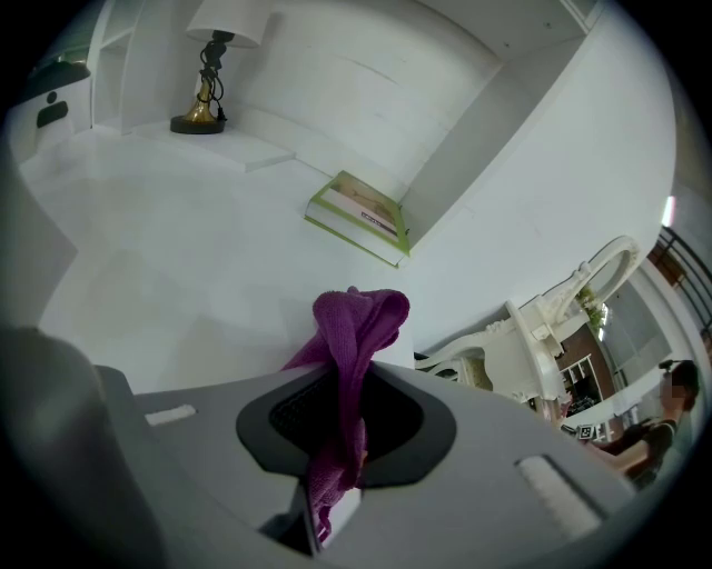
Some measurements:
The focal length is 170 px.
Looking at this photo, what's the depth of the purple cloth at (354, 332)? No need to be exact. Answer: 0.10 m
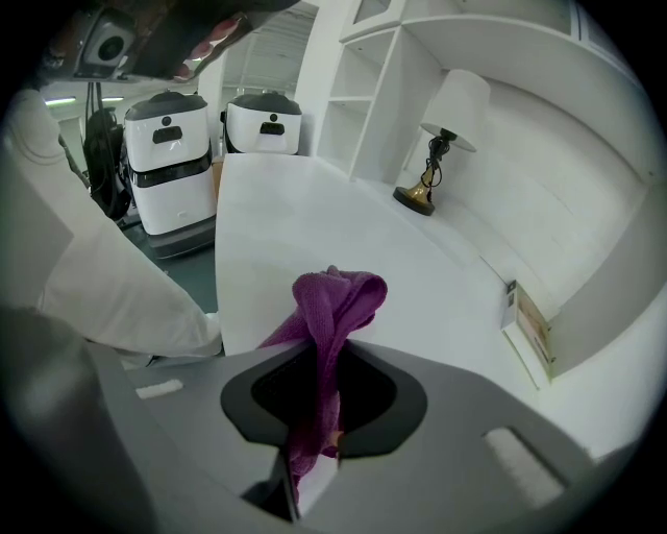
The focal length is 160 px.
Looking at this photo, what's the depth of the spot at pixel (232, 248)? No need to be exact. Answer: 0.17 m
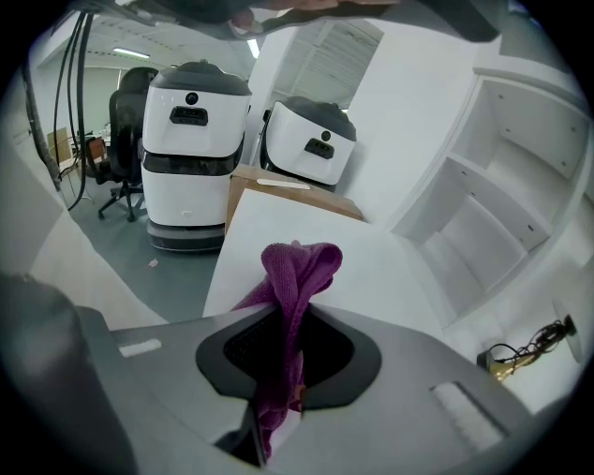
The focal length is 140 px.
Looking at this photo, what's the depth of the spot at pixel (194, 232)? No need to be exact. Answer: 0.75 m
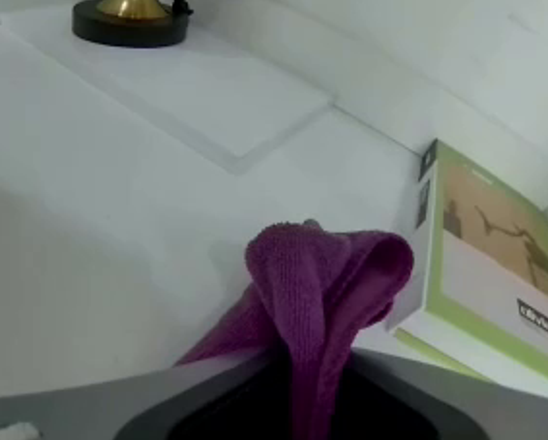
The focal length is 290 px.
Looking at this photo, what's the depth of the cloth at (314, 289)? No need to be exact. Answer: 0.10 m
